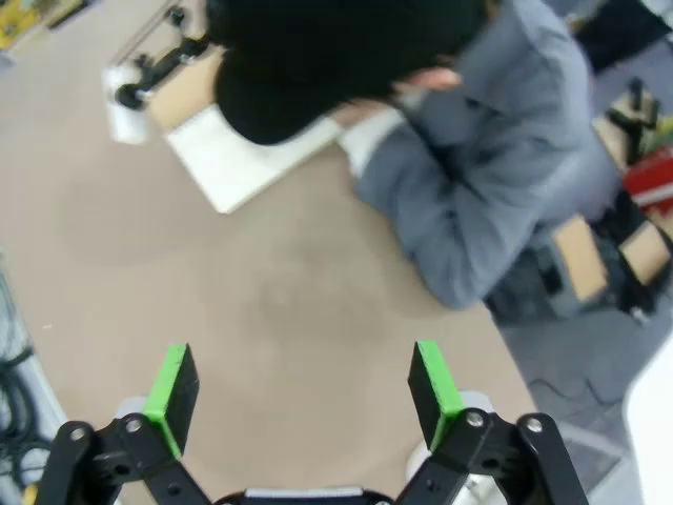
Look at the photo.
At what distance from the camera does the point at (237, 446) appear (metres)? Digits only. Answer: 0.443
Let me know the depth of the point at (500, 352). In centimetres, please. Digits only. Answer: 49.2
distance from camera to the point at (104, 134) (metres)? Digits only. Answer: 0.462
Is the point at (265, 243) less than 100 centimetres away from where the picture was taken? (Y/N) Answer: Y
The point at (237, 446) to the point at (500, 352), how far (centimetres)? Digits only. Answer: 37.7
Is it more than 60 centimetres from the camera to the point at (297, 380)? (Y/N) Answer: N
